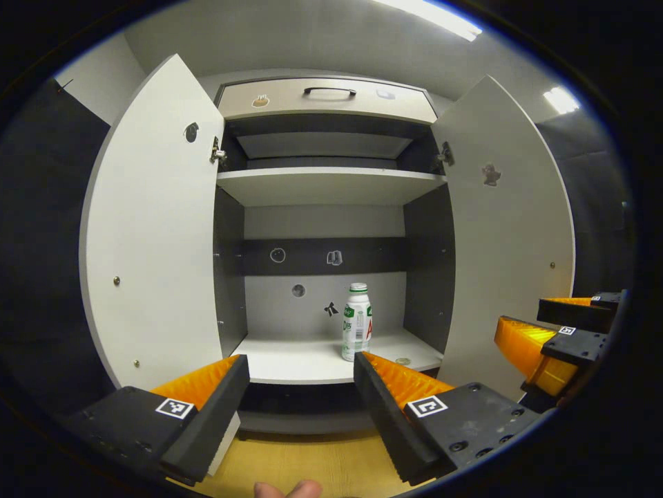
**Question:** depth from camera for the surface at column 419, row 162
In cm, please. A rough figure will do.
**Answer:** About 52 cm.

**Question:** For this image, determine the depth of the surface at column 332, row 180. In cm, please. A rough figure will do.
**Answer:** About 44 cm.

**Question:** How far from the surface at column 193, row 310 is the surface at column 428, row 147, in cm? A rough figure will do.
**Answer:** About 62 cm.

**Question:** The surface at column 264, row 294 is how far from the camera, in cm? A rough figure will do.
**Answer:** About 62 cm.

